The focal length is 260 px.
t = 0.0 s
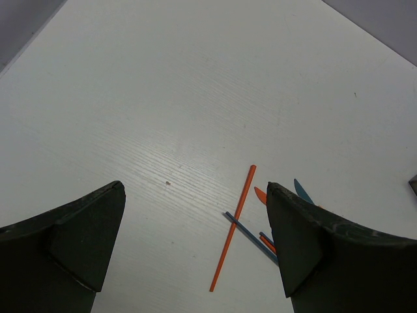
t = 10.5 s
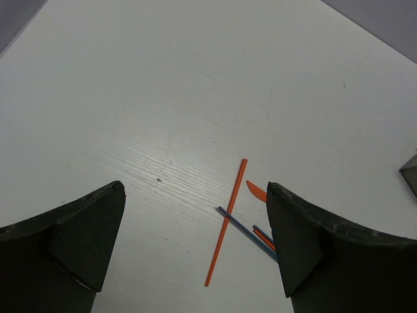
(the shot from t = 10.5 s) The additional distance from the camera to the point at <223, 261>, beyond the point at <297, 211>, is 10.0 in.
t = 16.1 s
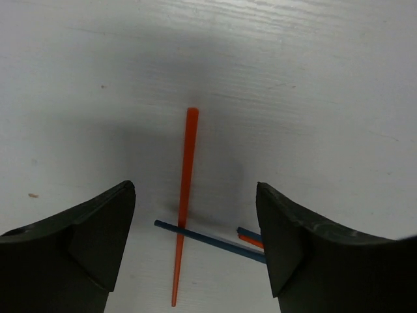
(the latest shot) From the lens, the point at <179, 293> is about 9.1 in away.
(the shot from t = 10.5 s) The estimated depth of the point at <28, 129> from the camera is 12.6 in.
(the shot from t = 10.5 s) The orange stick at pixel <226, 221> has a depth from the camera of 14.3 in.
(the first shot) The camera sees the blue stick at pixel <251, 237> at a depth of 14.5 in.
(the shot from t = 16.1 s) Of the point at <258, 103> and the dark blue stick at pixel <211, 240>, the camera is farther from the dark blue stick at pixel <211, 240>.
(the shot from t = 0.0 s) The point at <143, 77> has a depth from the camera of 15.0 in.
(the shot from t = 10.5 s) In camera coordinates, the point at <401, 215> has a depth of 18.2 in.
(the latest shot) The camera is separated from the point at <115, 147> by 6.6 in.
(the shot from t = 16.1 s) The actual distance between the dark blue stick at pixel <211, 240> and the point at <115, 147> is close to 3.9 in.
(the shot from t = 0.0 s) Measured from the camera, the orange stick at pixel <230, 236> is 14.2 in away.
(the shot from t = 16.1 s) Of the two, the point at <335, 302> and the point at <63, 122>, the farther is the point at <63, 122>.
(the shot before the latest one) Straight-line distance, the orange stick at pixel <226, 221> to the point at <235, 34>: 12.7 in.
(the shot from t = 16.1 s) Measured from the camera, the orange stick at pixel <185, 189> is 7.1 in away.
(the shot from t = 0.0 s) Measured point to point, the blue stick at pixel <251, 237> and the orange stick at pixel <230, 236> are 1.3 in apart.
